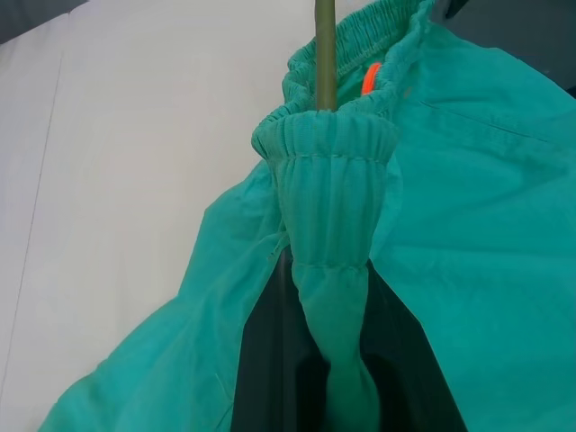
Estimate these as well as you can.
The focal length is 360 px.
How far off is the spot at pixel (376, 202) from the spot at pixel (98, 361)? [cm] 22.3 centimetres.
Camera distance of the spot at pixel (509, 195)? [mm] 167 millimetres.
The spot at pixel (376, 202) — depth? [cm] 6.1 centimetres.
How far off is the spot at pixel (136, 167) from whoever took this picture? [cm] 29.2 centimetres.
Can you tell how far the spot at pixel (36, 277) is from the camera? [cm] 26.8 centimetres.
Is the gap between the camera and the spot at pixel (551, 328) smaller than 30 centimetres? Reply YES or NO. YES.
